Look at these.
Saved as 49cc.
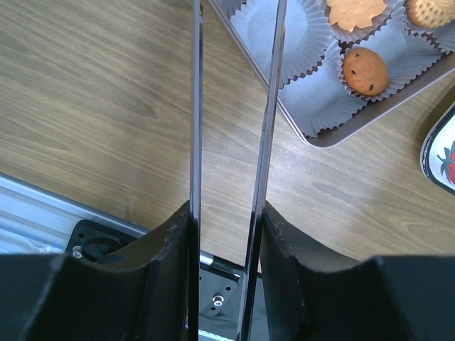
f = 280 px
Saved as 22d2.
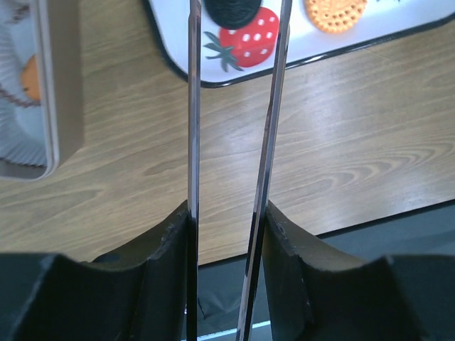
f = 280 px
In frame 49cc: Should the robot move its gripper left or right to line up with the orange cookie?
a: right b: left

a: right

